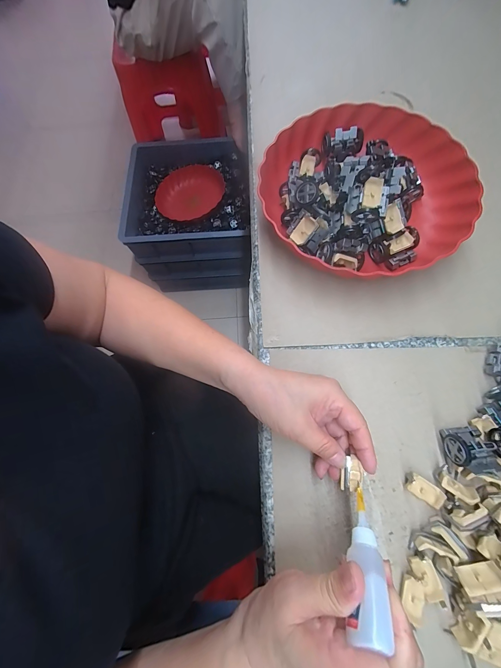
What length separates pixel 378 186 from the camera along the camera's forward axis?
0.928ft

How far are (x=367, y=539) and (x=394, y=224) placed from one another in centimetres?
31.1

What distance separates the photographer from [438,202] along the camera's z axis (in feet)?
1.130

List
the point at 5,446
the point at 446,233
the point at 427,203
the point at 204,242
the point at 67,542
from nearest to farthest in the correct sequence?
the point at 5,446
the point at 67,542
the point at 446,233
the point at 427,203
the point at 204,242

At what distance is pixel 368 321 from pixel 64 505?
0.312 metres

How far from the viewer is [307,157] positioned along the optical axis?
35.7cm

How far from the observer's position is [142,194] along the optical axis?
1032 millimetres

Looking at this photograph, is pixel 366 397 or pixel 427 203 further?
pixel 427 203

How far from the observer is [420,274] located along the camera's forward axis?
0.328 m

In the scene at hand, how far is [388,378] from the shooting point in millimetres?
294

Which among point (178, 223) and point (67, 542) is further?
point (178, 223)

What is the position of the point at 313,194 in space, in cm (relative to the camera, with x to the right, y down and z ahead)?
(7.0, -15.7, 30.6)

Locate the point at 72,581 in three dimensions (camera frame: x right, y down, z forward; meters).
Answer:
(-0.107, 0.149, 0.164)

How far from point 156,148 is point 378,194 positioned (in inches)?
43.49

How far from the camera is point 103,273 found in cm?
29.6

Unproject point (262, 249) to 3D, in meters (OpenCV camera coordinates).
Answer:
(0.016, -0.111, 0.355)

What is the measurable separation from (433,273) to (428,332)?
7.9 centimetres

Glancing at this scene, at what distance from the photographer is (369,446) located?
0.753 ft

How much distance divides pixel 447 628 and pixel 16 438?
0.353m

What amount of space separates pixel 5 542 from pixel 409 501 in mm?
304

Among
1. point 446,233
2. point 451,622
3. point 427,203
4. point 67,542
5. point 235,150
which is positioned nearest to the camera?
point 67,542

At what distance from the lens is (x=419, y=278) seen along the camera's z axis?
12.84 inches
